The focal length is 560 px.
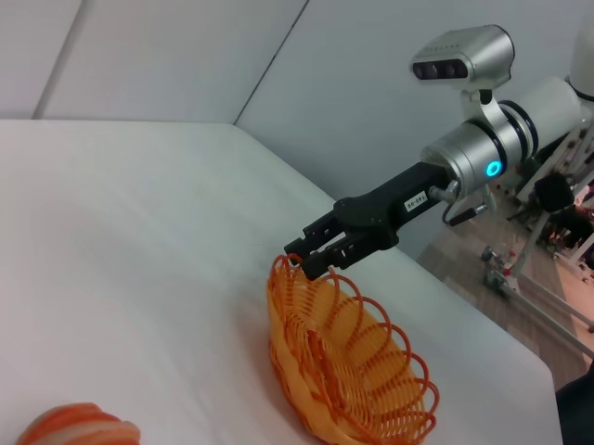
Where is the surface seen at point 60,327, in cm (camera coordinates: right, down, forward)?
(-13.7, 6.2, 34.0)

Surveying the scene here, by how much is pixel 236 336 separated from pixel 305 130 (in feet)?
1.725

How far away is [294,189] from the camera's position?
81.1 cm

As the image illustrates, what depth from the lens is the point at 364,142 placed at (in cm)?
88.1

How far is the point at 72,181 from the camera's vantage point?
48.6cm

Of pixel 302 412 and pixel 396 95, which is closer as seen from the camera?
pixel 302 412

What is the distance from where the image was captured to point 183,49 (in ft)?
2.165

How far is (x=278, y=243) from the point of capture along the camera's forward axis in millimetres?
622

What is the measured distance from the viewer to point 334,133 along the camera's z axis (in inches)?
34.99

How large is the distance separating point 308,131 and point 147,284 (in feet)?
1.737

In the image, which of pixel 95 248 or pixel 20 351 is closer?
pixel 20 351

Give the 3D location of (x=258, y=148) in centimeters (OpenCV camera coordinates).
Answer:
(-5.0, -11.8, 87.6)

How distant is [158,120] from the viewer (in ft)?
2.365

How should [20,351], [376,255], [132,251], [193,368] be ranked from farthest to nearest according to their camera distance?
1. [376,255]
2. [132,251]
3. [193,368]
4. [20,351]

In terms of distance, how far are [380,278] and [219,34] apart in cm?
36.2

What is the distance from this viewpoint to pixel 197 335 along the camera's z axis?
1.338 ft

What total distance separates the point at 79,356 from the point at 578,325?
154.65 inches

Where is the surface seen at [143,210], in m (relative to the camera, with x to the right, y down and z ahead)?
(-0.134, -0.013, 0.514)

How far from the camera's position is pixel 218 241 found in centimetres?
54.6

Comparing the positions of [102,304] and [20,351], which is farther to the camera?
[102,304]

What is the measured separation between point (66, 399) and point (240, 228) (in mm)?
317

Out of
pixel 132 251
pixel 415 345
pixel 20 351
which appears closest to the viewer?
pixel 20 351

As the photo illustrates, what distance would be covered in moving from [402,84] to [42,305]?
0.642m
